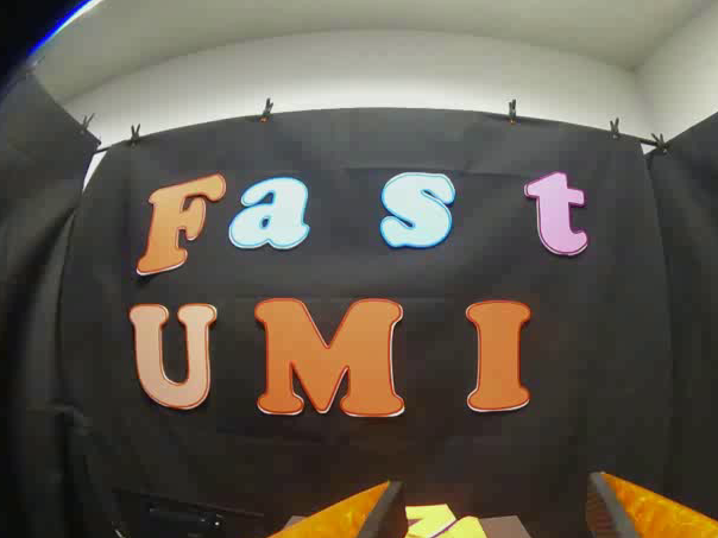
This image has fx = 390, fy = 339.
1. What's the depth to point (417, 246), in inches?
Roughly 43.8 inches
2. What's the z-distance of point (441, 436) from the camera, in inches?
Roughly 35.9 inches
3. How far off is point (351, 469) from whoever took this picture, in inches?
Roughly 35.3 inches
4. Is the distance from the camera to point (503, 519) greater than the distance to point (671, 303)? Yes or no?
No
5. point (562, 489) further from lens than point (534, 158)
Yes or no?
No
